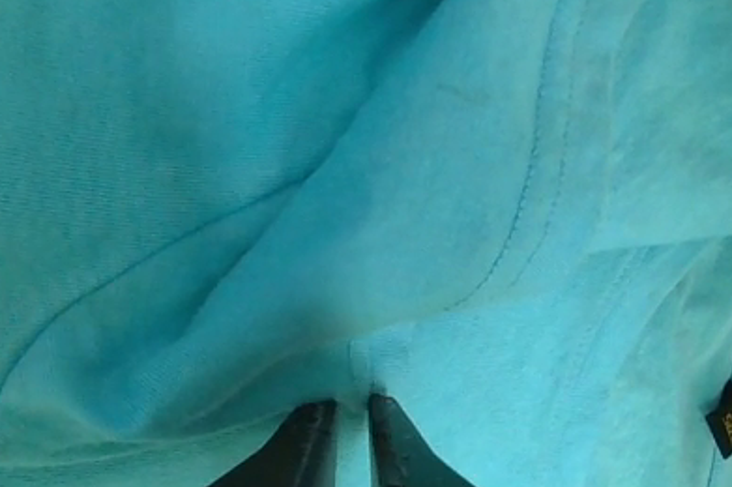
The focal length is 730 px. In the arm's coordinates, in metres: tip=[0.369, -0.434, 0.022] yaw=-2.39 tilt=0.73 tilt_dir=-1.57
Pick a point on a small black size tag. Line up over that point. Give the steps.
Small black size tag: pixel (725, 420)
Spot straight below the gripper: (347, 414)
Error right in the picture ≈ 0.128 m
Error up in the picture ≈ -0.034 m
Picture right, in the arm's axes = (cos(yaw), sin(yaw)) = (cos(-2.39), sin(-2.39)) = (-0.731, -0.683)
Picture up, in the arm's axes = (-sin(yaw), cos(yaw)) = (0.683, -0.731)
Move = error right × picture right + error up × picture up = 0.128 × (-0.731, -0.683) + (-0.034) × (0.683, -0.731) = (-0.117, -0.063) m
Target = tip + move = (0.369, -0.434) + (-0.117, -0.063) = (0.252, -0.497) m
Distance to move = √((-0.117)² + (-0.063)²) = 0.133 m
Lined up already (within 0.02 m)? 0.133 ≥ 0.02, so no
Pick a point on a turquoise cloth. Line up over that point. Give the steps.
Turquoise cloth: pixel (148, 158)
Spot straight below the gripper: (347, 414)
Error right in the picture ≈ -0.036 m
Error up in the picture ≈ 0.053 m
Picture right, in the arm's axes = (cos(yaw), sin(yaw)) = (cos(-2.39), sin(-2.39)) = (-0.731, -0.683)
Picture up, in the arm's axes = (-sin(yaw), cos(yaw)) = (0.683, -0.731)
Move = error right × picture right + error up × picture up = -0.036 × (-0.731, -0.683) + 0.053 × (0.683, -0.731) = (0.063, -0.014) m
Target = tip + move = (0.369, -0.434) + (0.063, -0.014) = (0.432, -0.448) m
Distance to move = √(0.063² + (-0.014)²) = 0.065 m
Lined up already (within 0.02 m)? 0.065 ≥ 0.02, so no
